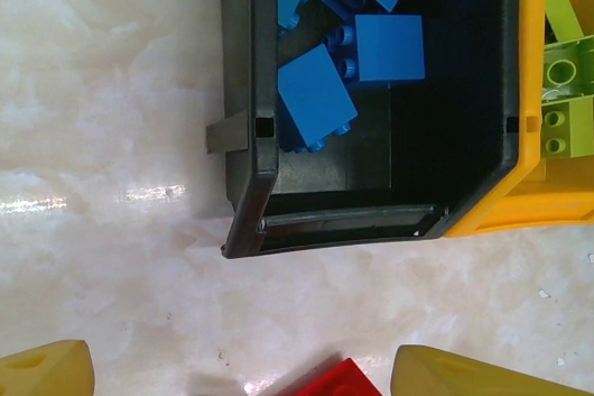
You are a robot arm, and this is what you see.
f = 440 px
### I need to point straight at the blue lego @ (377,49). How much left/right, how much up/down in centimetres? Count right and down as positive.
6.5, -4.6

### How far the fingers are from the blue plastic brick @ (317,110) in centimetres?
14.3

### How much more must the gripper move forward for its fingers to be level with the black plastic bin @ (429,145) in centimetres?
15.0

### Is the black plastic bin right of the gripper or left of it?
right

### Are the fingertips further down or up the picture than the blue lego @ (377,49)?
down

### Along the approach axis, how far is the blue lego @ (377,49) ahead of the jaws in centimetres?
15.7

